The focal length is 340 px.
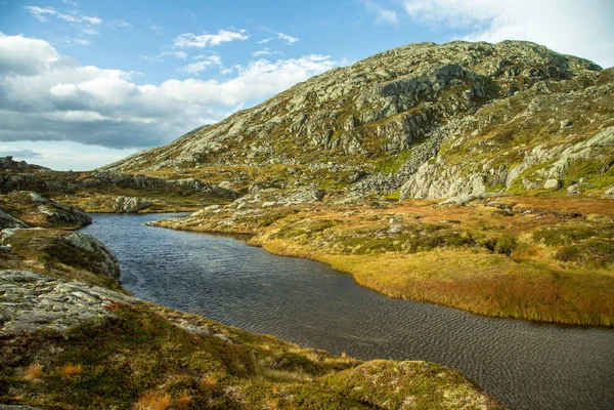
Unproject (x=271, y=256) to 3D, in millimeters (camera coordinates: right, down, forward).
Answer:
(-7800, 11417, 75688)

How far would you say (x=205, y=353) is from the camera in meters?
19.5

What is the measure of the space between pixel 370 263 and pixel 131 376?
164ft

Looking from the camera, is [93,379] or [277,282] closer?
[93,379]

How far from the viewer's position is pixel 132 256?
75938mm

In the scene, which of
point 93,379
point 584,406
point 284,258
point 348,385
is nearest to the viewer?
point 93,379

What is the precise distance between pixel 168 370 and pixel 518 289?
44070 mm

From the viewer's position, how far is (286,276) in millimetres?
59281

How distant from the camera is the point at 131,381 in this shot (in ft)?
50.5

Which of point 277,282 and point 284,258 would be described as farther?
point 284,258

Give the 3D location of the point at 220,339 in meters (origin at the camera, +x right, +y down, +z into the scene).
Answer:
(-6.39, 9.94, 25.30)

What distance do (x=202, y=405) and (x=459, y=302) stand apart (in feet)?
126

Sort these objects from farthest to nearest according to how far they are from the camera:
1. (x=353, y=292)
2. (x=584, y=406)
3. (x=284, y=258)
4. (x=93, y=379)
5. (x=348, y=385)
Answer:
1. (x=284, y=258)
2. (x=353, y=292)
3. (x=584, y=406)
4. (x=348, y=385)
5. (x=93, y=379)

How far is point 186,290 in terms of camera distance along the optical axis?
5200 cm

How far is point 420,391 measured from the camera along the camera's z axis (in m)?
17.4

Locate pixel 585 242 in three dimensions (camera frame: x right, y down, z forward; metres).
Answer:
(44.54, 5.97, 54.72)

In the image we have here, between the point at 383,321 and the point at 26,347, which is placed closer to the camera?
the point at 26,347

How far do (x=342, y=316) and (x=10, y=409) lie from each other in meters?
34.4

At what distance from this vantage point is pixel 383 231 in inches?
3059

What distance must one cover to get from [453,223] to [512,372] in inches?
2048

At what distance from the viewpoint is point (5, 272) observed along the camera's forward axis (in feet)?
80.1

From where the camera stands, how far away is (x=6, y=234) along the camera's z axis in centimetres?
4962

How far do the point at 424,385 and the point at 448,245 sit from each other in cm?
5227
